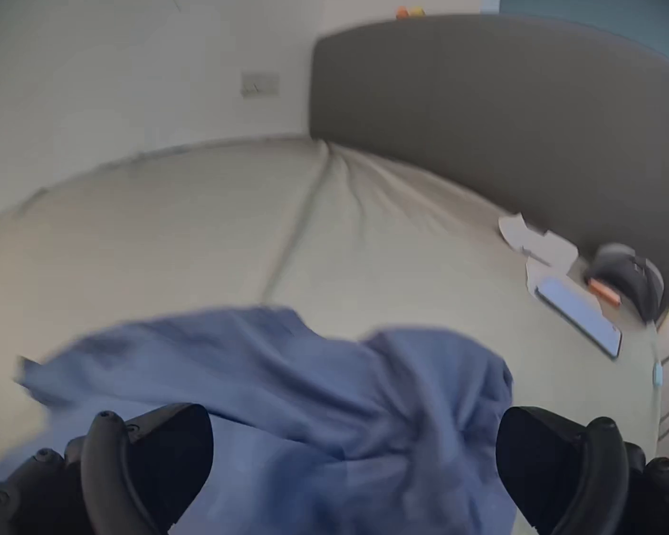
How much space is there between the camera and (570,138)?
0.365m

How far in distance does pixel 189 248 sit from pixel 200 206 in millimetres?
220

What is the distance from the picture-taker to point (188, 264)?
0.370 metres

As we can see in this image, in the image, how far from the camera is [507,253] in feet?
1.617

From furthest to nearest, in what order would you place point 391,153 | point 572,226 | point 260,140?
1. point 260,140
2. point 391,153
3. point 572,226

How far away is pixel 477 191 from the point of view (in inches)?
23.74

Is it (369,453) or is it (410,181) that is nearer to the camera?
(369,453)

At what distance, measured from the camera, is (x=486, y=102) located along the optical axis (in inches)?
19.85

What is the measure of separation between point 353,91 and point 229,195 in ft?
2.057

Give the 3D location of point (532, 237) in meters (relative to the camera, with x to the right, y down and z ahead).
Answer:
(0.428, -0.071, 0.482)

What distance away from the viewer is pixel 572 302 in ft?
1.111

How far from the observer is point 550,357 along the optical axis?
25.5cm

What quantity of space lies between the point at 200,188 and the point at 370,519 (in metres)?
0.822

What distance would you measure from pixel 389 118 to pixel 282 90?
0.628 metres

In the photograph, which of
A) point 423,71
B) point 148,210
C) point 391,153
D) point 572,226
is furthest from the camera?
point 391,153

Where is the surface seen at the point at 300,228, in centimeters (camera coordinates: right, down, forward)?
(-6.4, -7.2, 49.7)

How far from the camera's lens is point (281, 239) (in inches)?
17.96

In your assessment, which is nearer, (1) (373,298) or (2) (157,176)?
(1) (373,298)

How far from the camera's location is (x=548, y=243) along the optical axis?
456 millimetres

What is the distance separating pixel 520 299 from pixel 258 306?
0.384 m

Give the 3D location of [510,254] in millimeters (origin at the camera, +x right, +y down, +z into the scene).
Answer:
(369, -31, 489)

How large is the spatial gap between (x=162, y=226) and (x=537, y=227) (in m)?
0.801

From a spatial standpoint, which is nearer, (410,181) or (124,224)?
(124,224)
